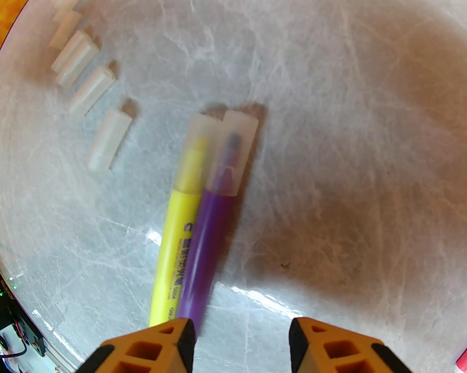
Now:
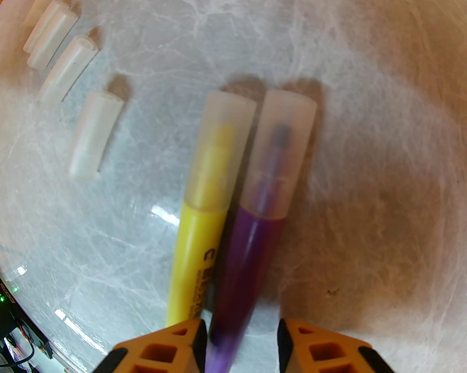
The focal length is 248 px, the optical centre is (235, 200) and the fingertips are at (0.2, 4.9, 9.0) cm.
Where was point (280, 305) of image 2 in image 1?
[244, 277]
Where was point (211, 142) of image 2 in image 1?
[192, 147]
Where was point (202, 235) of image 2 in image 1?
[183, 211]
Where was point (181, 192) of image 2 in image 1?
[171, 185]
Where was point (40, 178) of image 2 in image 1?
[59, 176]
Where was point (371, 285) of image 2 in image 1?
[318, 261]
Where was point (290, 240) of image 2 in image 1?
[248, 221]
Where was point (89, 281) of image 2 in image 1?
[92, 264]
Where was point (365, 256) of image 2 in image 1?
[308, 234]
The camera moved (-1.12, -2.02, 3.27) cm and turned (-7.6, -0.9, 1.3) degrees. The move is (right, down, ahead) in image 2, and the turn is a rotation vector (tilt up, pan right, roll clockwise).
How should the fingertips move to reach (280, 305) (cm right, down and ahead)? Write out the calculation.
Match in image 1: (244, 277)
Lens distortion: small
Corrected for the turn = (244, 277) rotated by (7.6, 0.9, -1.3) degrees = (249, 242)
Shift in y = 242 - 305 = -63 px
Pixels from centre = 242 - 200 = 42 px
Depth = (focal length × move down - pixels from centre × move ahead) / shift = (248 × (-2.02) - 42 × 3.27) / (-63) = (-500.96 - 137.34) / (-63) = -638.3 / (-63) = 10.1 cm
Right of the camera ≈ 2.0 cm
Down from the camera ≈ 4.6 cm
From the fingertips = (right, down, depth) - fingertips = (2.0, 4.6, 10.1) - (0.2, 4.9, 9.0) = (1.8, -0.3, 1.1) cm
Between the fingers? maybe
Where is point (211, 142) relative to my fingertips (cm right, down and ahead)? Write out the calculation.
Match in image 1: (192, 147)
Lens distortion: small, but the point shifts too little to triangulate reliably
Estimated depth ≈ 7.3 cm
Right of the camera = (x - centre x) × depth / focal length = (211 - 235) × 7.3 / 248 = -0.7 cm
Down from the camera = (y - centre y) × depth / focal length = (142 - 200) × 7.3 / 248 = -1.7 cm
From the fingertips = (right, down, depth) - fingertips = (-0.7, -1.7, 7.3) - (0.2, 4.9, 9.0) = (-0.9, -6.6, -1.7) cm
Between the fingers? no
